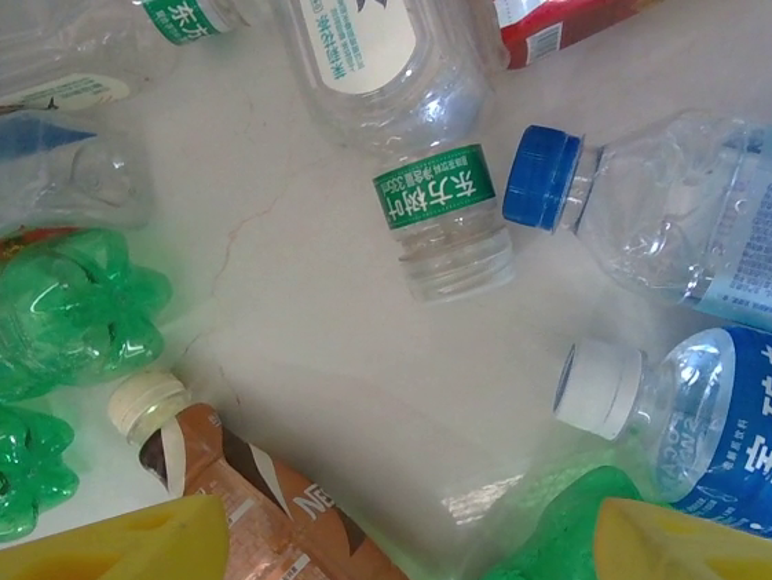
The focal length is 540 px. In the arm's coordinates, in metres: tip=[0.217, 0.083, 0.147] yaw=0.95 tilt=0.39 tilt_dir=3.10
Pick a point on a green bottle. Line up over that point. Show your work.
Green bottle: pixel (59, 316)
Spot straight below the gripper: (482, 365)
Error right in the image ≈ -0.153 m
Error up in the image ≈ 0.022 m
Image right, in the arm's axes = (cos(yaw), sin(yaw)) = (cos(0.95), sin(0.95)) = (0.582, 0.813)
Image up, in the arm's axes = (-sin(yaw), cos(yaw)) = (-0.813, 0.582)
Move = error right × image right + error up × image up = -0.153 × (0.582, 0.813) + 0.022 × (-0.813, 0.582) = (-0.107, -0.112) m
Goal = tip + move = (0.217, 0.083) + (-0.107, -0.112) = (0.110, -0.029) m
Length of the move = √((-0.107)² + (-0.112)²) = 0.155 m
Lined up already (within 0.02 m)? 0.155 ≥ 0.02, so no
